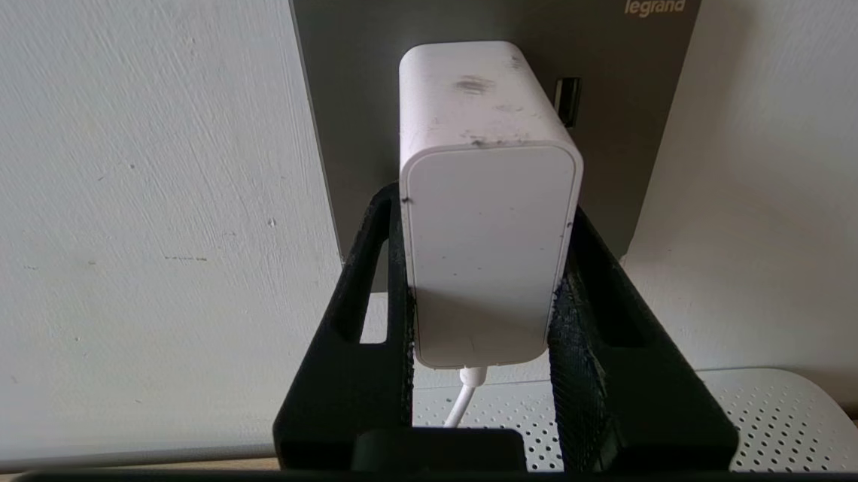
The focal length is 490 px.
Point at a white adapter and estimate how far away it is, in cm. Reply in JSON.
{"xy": [489, 180], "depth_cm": 8.2}
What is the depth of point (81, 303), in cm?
17.7
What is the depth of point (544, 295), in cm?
9.9
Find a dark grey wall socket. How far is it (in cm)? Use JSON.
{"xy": [597, 25], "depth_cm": 11.0}
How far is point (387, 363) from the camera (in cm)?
7.7
